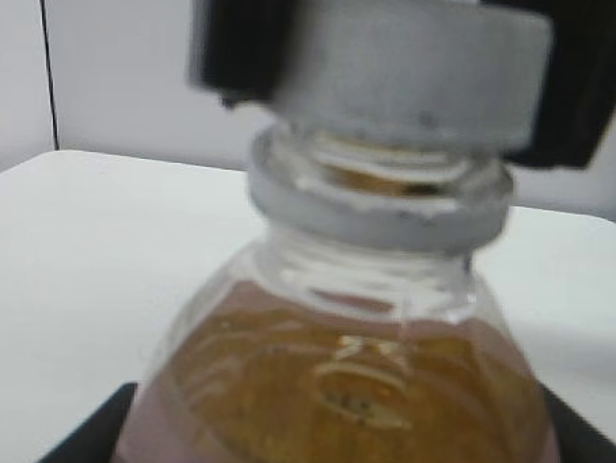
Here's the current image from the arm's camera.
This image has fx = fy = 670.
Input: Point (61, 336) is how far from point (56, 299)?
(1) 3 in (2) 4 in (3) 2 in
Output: (3) 2 in
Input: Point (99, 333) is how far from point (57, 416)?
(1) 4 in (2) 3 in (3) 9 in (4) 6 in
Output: (2) 3 in
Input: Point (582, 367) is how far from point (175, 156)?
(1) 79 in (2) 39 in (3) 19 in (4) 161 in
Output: (3) 19 in
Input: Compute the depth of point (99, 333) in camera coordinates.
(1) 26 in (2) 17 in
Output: (2) 17 in
